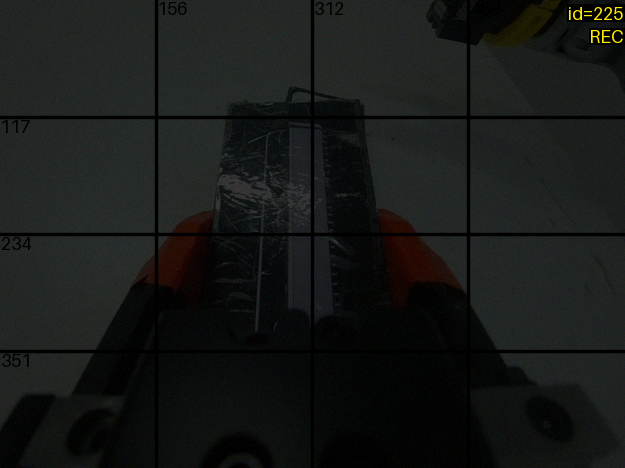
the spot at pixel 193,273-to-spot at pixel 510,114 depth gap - 20 cm
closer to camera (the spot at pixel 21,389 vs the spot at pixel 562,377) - the spot at pixel 21,389
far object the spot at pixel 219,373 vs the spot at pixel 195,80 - the spot at pixel 195,80
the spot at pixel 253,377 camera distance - 5 cm
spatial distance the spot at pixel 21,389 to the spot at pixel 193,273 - 6 cm
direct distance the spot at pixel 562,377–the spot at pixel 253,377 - 15 cm
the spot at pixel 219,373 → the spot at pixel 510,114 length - 37 cm
